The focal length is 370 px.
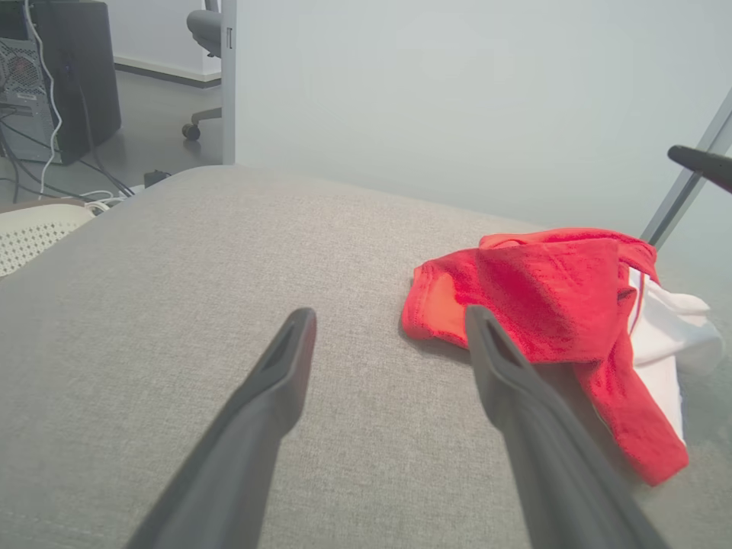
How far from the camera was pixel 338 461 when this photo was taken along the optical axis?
20.5 cm

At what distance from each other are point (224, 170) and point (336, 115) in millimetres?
359

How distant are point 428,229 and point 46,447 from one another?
1.216ft

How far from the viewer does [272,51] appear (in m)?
0.75

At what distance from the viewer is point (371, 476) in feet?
0.66

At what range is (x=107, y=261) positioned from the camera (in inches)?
12.32

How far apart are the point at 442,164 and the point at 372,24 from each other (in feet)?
0.96

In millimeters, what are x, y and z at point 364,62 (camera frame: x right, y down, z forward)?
(-2, -408, 735)

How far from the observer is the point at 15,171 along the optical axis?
45.51 inches

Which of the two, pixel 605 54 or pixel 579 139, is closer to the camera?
pixel 605 54

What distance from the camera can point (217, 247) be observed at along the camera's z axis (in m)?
0.34

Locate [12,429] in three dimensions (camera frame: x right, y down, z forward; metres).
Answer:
(-0.188, 0.082, 0.200)

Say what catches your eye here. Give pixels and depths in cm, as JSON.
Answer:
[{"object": "garment", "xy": [557, 305], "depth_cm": 23.6}, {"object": "computer tower", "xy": [37, 76], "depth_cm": 103.8}]

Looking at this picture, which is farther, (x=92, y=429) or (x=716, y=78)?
(x=716, y=78)

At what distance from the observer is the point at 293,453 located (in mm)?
205

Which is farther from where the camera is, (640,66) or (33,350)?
(640,66)

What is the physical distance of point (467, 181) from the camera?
2.711 ft

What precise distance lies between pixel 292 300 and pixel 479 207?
66.4 cm
